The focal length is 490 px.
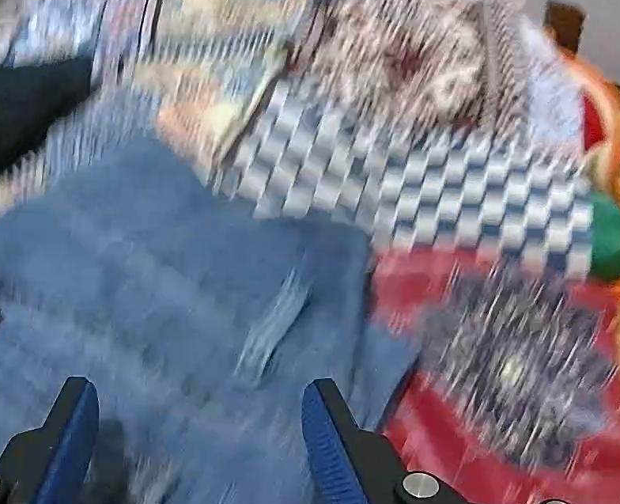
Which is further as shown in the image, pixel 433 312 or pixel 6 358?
pixel 433 312

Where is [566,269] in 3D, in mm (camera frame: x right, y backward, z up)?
(154, -263, -8)

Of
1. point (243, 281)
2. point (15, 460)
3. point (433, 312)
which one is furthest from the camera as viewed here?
point (433, 312)

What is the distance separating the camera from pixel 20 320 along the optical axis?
0.515 feet

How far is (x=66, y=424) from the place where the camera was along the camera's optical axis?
85mm

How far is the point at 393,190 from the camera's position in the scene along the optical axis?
0.340m

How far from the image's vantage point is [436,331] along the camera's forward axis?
0.247 metres

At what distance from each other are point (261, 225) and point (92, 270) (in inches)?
2.83

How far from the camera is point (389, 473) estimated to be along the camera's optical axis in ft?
0.273

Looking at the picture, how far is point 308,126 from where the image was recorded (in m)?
0.330

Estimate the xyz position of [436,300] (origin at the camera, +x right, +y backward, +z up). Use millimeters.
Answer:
(68, -255, -25)

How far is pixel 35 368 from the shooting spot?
0.144m

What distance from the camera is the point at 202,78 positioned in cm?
34.3

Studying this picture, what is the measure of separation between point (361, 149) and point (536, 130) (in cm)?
13.6

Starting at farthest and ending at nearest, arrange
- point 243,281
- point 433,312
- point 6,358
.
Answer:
point 433,312
point 243,281
point 6,358

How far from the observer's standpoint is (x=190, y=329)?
170mm

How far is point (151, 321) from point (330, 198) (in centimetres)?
16.7

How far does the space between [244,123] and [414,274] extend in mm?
149

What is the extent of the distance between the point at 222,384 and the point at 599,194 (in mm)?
268

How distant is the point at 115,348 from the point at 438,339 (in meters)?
0.161

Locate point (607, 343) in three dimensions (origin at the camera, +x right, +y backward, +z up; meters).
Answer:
(0.168, -0.231, -0.046)

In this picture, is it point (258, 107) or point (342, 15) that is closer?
point (258, 107)

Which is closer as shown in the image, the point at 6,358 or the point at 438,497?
the point at 438,497
